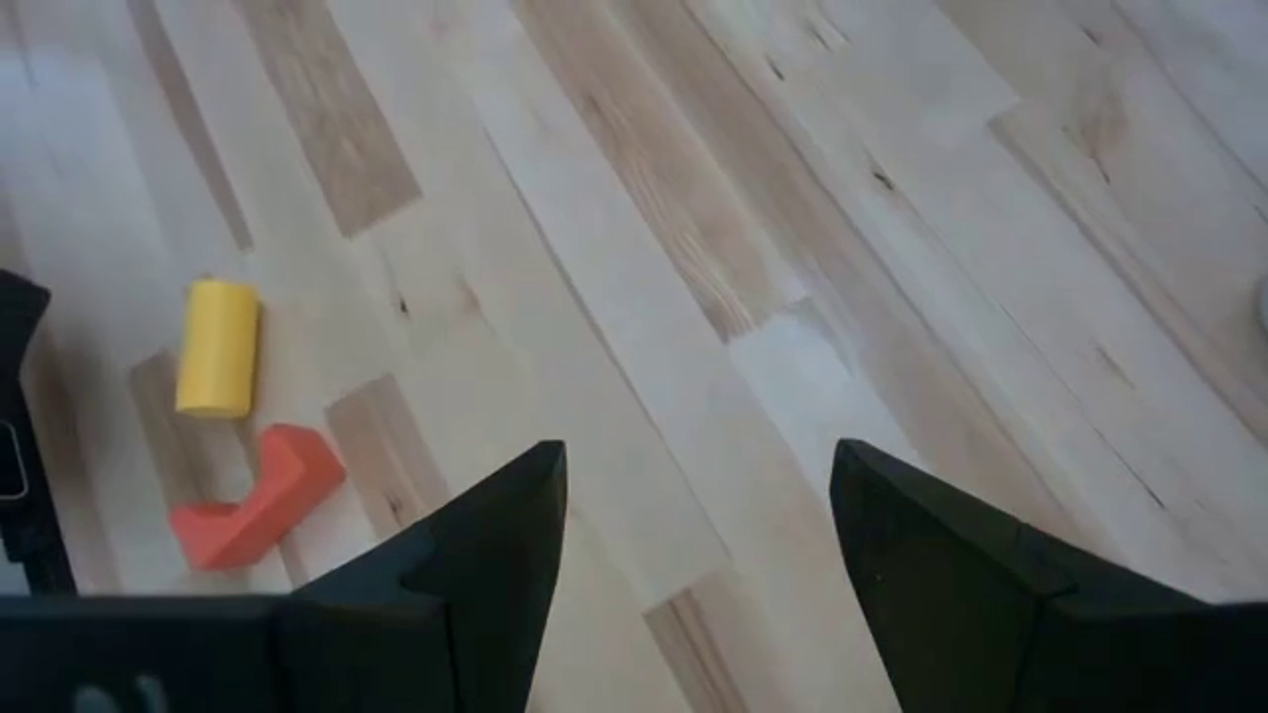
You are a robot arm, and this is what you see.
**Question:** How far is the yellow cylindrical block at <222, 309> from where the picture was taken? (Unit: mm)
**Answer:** 295 mm

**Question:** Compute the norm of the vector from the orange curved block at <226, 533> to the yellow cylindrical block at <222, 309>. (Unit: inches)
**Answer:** 4.0 in

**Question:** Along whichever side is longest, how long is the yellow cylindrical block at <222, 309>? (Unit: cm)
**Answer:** 6.1 cm

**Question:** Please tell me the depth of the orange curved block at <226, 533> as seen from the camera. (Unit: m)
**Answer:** 0.262 m

